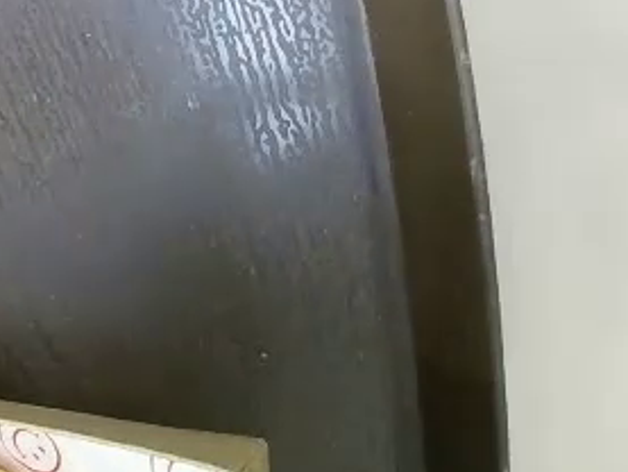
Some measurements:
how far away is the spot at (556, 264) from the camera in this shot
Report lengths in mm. Somewhere near 452 millimetres.
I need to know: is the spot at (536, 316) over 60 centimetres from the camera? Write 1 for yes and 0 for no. 0
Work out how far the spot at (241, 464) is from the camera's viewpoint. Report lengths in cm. Roughly 14.5 centimetres from the viewpoint.
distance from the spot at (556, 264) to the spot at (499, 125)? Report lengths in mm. Estimated: 84 millimetres.
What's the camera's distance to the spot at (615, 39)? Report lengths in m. The camera is 0.428 metres from the spot at (615, 39).
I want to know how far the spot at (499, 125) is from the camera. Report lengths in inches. Depth: 17.1 inches.
